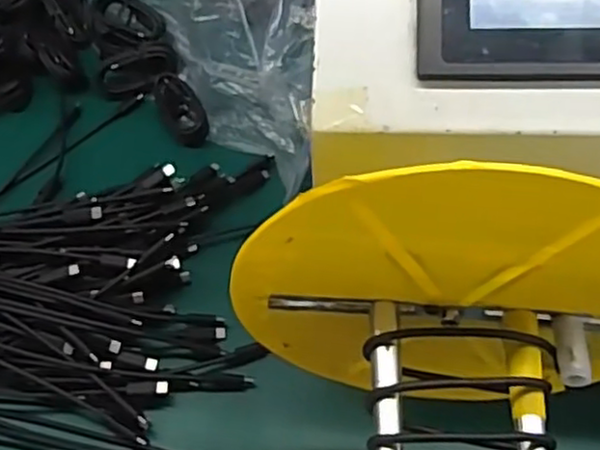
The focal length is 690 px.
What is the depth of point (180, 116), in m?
0.610
